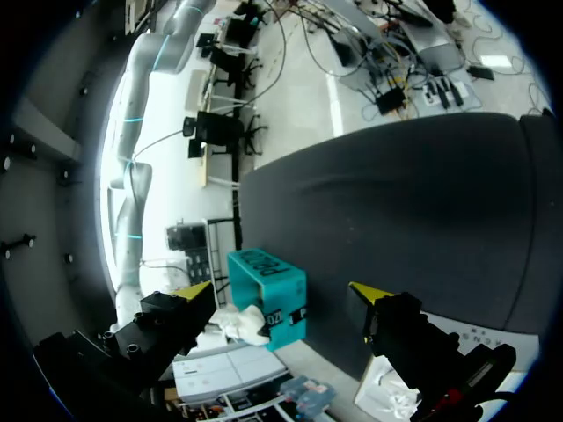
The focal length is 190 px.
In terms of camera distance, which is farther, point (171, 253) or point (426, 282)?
point (171, 253)

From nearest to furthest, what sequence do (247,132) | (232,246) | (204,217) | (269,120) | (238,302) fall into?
(238,302), (269,120), (247,132), (204,217), (232,246)

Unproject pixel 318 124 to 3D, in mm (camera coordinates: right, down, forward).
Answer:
(320, -826, 1500)

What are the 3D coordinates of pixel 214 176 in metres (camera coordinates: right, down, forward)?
(-1.218, -0.710, 3.075)

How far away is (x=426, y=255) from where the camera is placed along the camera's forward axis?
0.26m

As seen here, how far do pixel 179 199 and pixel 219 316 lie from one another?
2850 mm

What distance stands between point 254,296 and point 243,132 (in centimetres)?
216.3

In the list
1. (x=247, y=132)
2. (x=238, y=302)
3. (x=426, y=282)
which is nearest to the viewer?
(x=426, y=282)

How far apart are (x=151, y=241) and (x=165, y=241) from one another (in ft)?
0.86

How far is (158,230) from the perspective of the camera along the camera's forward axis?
259.5cm

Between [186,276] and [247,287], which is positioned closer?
[247,287]

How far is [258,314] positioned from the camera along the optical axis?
1.384ft

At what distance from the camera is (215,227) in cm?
313.8

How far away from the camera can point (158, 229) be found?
259.4 cm

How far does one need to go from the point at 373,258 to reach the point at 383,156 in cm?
21.8

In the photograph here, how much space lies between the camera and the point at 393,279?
0.32 meters

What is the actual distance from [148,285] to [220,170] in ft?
8.23

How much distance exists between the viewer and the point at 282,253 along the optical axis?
0.70 metres

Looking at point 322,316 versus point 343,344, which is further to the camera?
point 322,316

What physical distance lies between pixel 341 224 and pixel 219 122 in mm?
2230

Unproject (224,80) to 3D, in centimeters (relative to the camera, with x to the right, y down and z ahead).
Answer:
(-98.9, -230.6, 241.4)

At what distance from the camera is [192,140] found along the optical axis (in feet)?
8.59

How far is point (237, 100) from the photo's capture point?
102.86 inches
